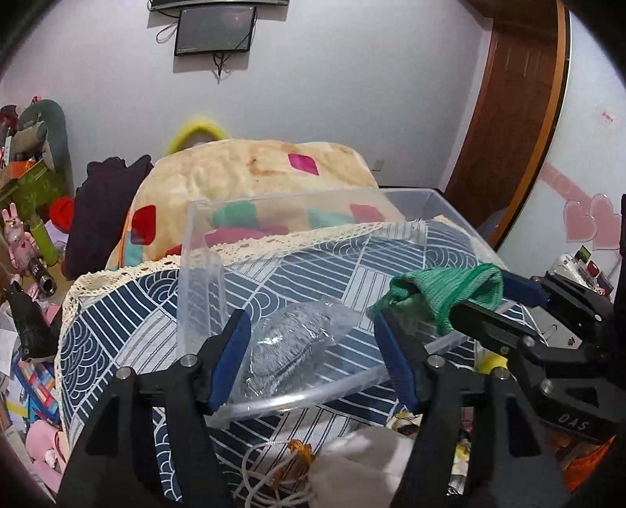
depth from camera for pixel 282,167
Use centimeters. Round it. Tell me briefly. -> Looks like 60 cm.
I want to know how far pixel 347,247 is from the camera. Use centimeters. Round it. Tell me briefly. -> Around 27 cm.
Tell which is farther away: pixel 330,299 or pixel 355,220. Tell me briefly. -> That's pixel 355,220.
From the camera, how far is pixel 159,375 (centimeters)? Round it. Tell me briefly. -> The depth is 6 cm.
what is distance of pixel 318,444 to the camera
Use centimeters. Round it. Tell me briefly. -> Around 13 cm.
